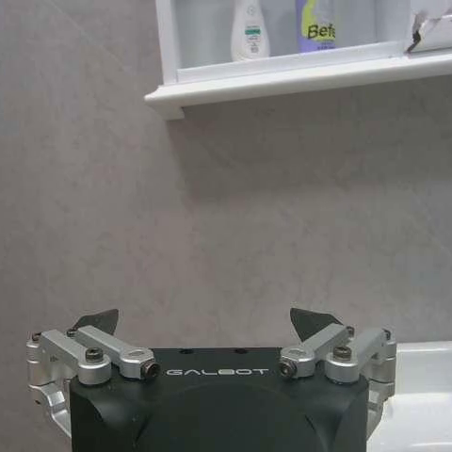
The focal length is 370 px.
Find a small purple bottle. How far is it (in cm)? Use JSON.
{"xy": [311, 32], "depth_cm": 43.4}
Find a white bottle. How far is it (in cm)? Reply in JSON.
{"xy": [250, 44], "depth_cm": 44.5}
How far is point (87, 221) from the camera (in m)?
0.582
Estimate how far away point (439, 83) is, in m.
0.488
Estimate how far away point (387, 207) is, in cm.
52.2
